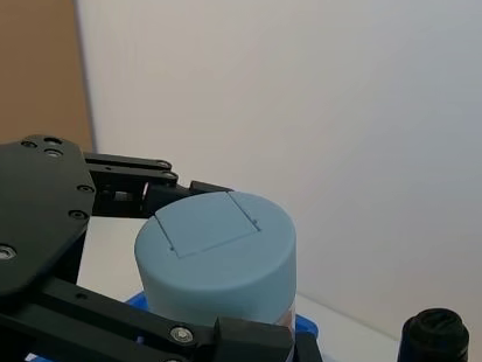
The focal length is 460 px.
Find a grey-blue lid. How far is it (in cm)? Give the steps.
Position in the image: (216, 251)
Opposite edges: (137, 261), (294, 256)
Size in the image = sqrt((294 - 137)^2 + (261 - 256)^2) = 157 px
True size ≈ 4.5 cm
Distance from the camera = focal length * true size / size in the image = 460 * 4.5 / 157 = 13.2 cm
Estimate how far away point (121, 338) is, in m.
0.094
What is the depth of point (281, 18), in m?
0.475
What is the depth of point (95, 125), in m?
0.798
